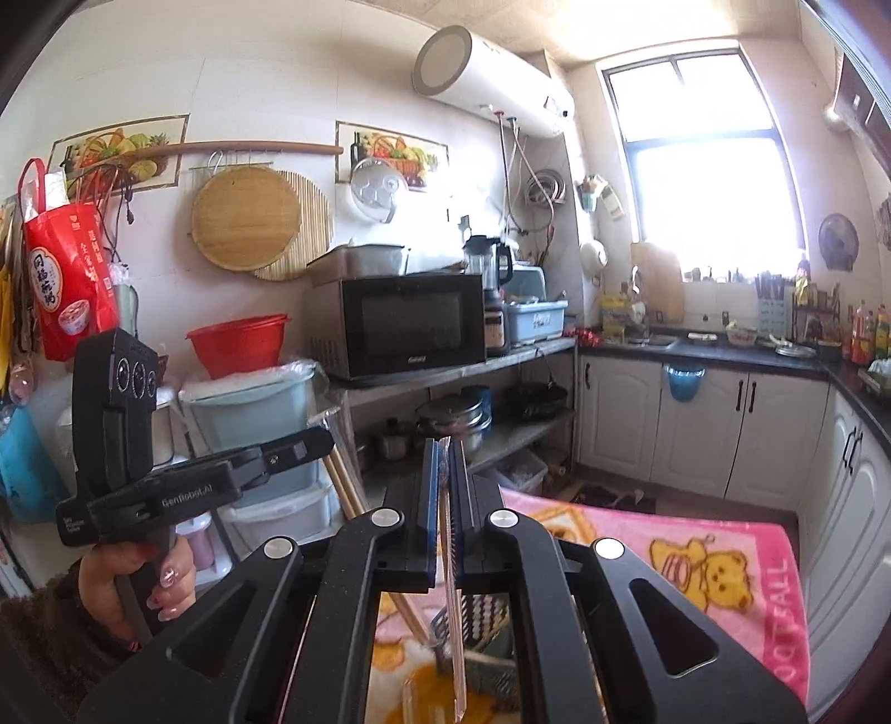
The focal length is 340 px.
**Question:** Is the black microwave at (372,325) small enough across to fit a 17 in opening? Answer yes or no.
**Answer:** Yes

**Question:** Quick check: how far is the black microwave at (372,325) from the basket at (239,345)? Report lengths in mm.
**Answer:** 342 mm

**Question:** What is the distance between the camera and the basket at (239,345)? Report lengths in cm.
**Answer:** 70.3 cm

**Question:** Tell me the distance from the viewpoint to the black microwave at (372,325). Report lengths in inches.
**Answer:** 33.9 in

